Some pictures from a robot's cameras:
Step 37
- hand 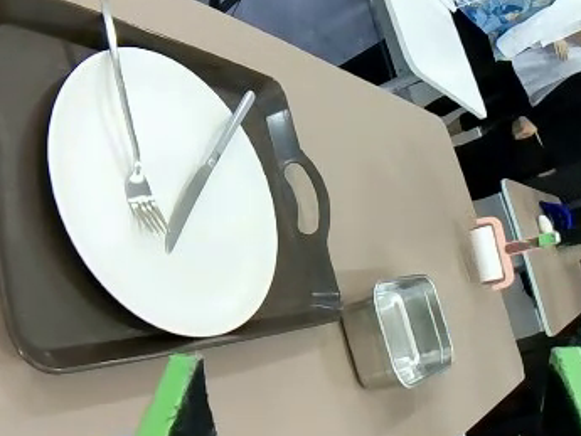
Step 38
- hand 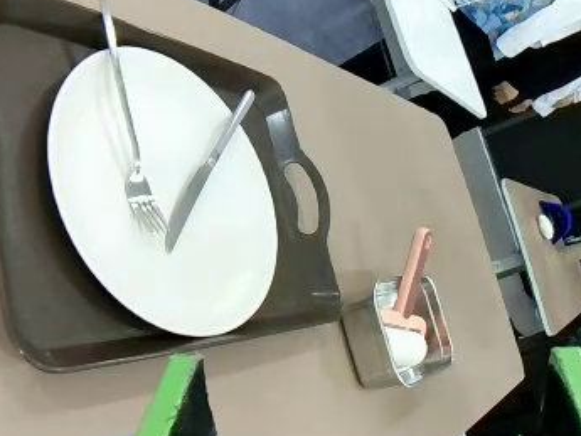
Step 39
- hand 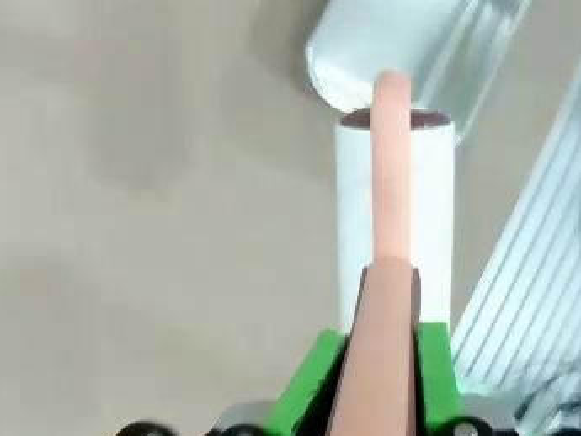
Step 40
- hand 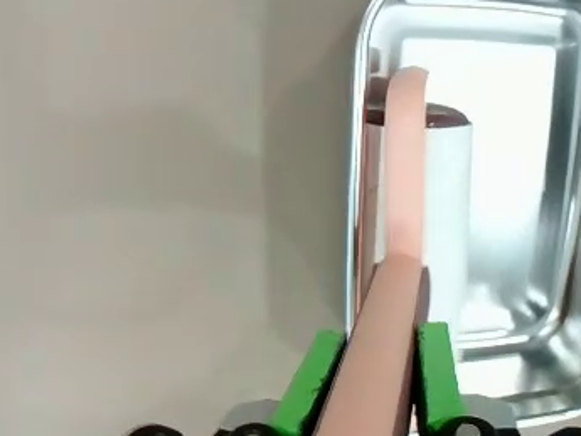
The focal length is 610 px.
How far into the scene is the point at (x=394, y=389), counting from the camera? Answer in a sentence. From where the picture was taken, the point at (x=394, y=389) is about 121mm away.
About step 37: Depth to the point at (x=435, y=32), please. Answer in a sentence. Seen from the camera, the point at (x=435, y=32) lies at a depth of 1627mm.
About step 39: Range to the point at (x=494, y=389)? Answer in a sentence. Relative to the camera, the point at (x=494, y=389) sits at a depth of 724mm.
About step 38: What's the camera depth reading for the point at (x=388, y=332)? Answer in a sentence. The point at (x=388, y=332) lies at roughly 679mm from the camera.
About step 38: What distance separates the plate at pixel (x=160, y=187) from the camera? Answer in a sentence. The depth of the plate at pixel (x=160, y=187) is 507mm.
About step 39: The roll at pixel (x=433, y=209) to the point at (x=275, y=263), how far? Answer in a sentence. Going straight from the roll at pixel (x=433, y=209) to the point at (x=275, y=263) covers 246mm.
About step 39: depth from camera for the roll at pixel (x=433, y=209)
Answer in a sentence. The camera depth at the roll at pixel (x=433, y=209) is 201mm.
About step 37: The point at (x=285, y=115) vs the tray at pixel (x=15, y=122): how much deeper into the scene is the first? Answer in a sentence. Seen from the camera, the point at (x=285, y=115) lies further off than the tray at pixel (x=15, y=122) by about 282mm.
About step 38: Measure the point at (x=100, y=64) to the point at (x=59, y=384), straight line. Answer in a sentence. A straight line from the point at (x=100, y=64) to the point at (x=59, y=384) would be 252mm long.
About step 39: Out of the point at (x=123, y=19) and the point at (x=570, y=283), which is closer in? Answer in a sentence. Checking the point at (x=123, y=19) against the point at (x=570, y=283), the one with less depth is the point at (x=123, y=19).
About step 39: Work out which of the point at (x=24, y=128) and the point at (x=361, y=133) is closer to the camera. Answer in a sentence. Measured from the camera, the closer of the point at (x=24, y=128) and the point at (x=361, y=133) is the point at (x=361, y=133).
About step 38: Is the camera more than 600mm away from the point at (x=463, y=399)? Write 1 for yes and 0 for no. 1
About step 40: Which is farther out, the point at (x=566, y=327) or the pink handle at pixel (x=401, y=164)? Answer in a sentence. Between the point at (x=566, y=327) and the pink handle at pixel (x=401, y=164), the more distant from the lens is the point at (x=566, y=327).
